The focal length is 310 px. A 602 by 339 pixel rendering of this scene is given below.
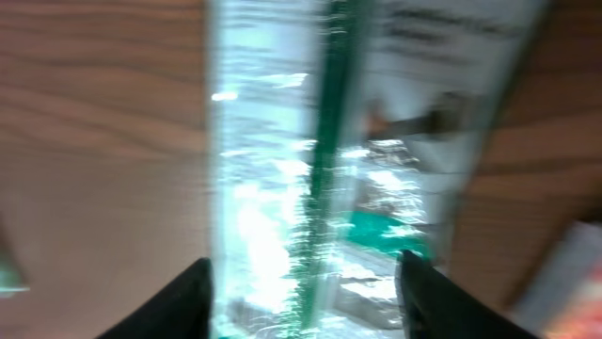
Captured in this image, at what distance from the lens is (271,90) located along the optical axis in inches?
6.09

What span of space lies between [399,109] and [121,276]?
22.6 cm

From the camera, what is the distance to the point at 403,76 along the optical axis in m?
0.14

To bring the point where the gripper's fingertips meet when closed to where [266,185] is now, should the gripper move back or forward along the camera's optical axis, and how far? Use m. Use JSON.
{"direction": "forward", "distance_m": 0.080}

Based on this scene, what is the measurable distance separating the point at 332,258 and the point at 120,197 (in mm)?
143

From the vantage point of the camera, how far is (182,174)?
18.5 centimetres

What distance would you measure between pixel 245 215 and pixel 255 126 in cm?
5.6

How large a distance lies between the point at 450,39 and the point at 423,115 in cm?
3.5

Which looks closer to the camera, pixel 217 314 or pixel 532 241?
pixel 532 241

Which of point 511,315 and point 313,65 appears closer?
point 313,65

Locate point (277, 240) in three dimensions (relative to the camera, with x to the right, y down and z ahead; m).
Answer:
(-0.013, 0.044, 0.187)

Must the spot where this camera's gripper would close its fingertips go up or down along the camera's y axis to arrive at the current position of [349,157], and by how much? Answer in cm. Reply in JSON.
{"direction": "up", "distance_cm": 4.0}

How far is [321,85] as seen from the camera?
0.15 m

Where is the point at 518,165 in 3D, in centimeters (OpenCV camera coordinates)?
(10.8, -0.1, 14.9)

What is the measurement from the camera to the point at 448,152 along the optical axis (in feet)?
0.50

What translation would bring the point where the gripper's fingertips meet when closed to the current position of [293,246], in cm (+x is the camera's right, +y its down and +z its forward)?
(-0.3, 1.3, 9.1)

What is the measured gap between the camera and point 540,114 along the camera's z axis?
13.9 cm

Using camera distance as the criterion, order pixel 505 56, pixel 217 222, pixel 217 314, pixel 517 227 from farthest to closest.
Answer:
pixel 217 314 → pixel 217 222 → pixel 517 227 → pixel 505 56

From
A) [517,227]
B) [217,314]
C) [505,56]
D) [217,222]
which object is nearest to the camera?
[505,56]

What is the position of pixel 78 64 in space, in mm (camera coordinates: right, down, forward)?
(-125, -59, 172)

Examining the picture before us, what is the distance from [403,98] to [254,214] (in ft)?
0.34

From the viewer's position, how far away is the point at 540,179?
0.489ft

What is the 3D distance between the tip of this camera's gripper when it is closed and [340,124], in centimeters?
8.6

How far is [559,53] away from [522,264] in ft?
0.36

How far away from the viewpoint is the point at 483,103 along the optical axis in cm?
14.2

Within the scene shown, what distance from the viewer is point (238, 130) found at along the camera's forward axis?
16.7 cm

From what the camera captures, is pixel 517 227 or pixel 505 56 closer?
pixel 505 56
